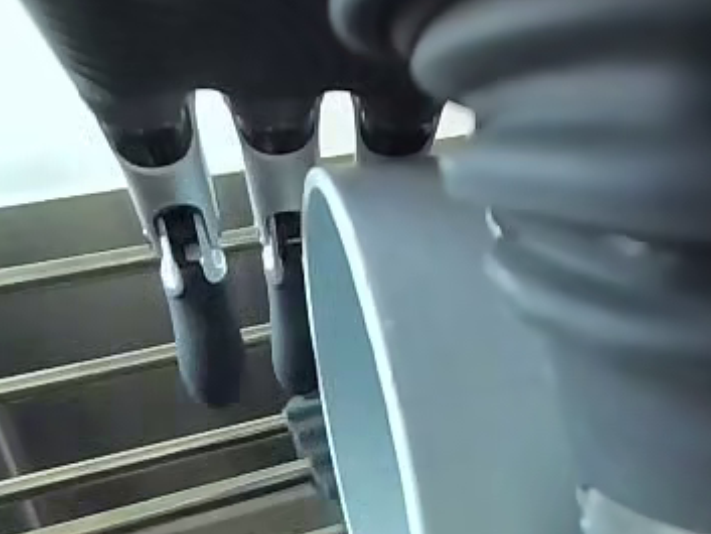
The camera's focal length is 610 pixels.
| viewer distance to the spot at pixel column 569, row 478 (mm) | 69 |
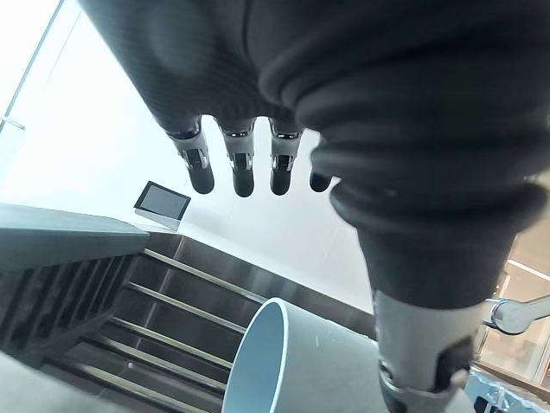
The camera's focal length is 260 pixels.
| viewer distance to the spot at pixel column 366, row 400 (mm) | 103 |
